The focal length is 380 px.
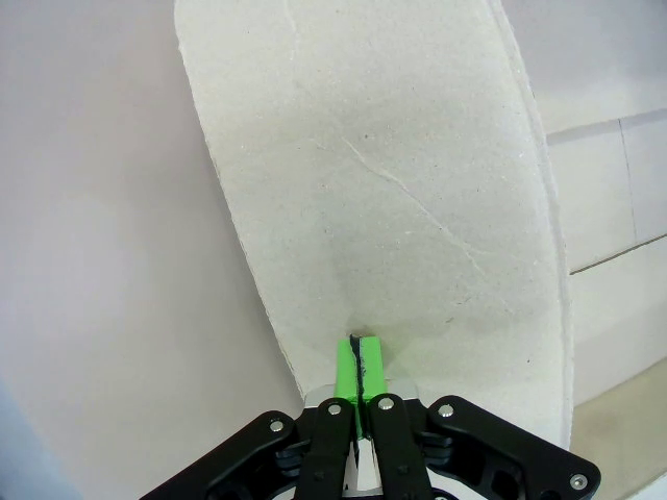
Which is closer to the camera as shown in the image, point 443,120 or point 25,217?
point 443,120

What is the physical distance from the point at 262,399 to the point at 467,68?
0.24 metres

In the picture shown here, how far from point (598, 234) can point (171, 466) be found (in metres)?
0.39

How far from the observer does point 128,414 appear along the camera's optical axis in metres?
0.27

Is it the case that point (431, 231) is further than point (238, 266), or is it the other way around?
point (238, 266)

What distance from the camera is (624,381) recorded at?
244 millimetres

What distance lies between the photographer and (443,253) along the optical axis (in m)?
0.14

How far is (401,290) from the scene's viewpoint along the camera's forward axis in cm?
14.1

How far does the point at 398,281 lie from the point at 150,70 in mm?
199

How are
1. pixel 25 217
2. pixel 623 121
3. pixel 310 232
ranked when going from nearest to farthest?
pixel 310 232, pixel 623 121, pixel 25 217

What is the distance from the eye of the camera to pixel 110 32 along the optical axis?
194 millimetres

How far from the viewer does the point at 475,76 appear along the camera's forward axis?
11.3cm

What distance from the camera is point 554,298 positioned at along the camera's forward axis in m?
0.13

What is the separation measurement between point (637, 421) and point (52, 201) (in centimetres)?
47.9

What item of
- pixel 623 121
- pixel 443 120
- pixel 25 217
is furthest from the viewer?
pixel 25 217

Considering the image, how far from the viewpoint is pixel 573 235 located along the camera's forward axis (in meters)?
0.22

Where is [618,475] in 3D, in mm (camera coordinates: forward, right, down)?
(172, 199, 153)

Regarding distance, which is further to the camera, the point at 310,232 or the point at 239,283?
the point at 239,283

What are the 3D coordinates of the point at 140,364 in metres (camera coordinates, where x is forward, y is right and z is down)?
(0.255, -0.146, 0.083)

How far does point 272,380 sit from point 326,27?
8.65 inches

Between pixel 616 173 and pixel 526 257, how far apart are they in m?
0.16

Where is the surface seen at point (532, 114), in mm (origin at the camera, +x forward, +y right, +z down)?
(115, 71, -50)

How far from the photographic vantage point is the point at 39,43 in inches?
7.62
